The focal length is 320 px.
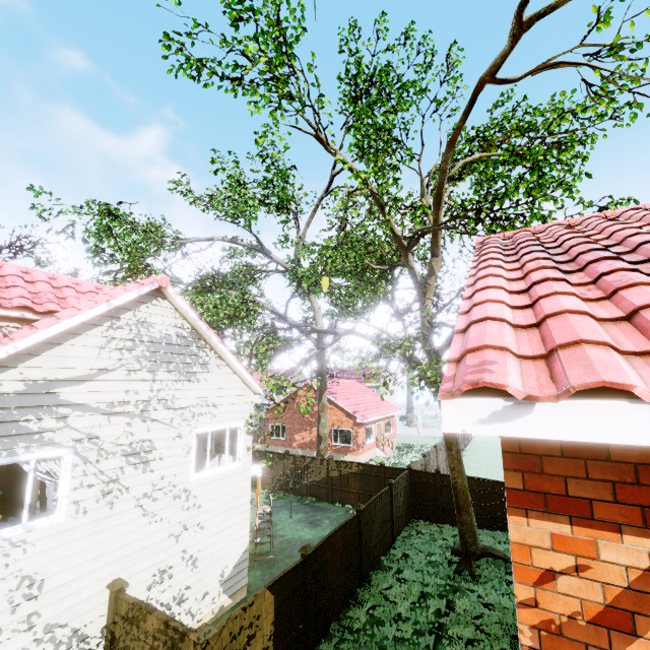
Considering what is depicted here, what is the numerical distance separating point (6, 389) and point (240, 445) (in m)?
6.43

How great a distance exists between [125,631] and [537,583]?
8.51 metres

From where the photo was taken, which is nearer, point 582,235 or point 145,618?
point 582,235

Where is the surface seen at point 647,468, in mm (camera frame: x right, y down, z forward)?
(2033, 906, 2049)

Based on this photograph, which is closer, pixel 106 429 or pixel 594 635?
pixel 594 635

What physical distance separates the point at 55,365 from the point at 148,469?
337 centimetres

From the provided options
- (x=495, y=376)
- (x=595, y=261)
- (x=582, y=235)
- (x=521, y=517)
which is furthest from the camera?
(x=582, y=235)

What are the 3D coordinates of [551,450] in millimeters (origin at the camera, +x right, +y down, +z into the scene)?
(1607, 888, 2301)

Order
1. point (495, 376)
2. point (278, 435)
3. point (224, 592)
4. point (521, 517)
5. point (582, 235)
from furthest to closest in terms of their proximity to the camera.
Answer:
point (278, 435) > point (224, 592) > point (582, 235) > point (521, 517) > point (495, 376)

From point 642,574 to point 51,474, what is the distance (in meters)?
8.97

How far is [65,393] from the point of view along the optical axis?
22.4 ft

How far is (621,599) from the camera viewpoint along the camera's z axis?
6.63 feet

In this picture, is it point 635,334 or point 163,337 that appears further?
point 163,337

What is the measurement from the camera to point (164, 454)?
8.55 meters

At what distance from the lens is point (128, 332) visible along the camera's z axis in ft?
26.4

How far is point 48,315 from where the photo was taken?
6922 mm

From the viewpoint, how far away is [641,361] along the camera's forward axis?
1.93 metres

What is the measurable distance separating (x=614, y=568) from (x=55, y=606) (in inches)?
363

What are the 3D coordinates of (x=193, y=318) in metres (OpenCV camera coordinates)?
(-3.81, -0.19, 9.41)

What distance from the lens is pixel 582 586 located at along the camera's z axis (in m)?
2.12

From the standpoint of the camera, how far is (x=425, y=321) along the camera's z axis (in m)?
13.4

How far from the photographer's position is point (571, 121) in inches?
421

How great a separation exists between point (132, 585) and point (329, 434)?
71.9ft
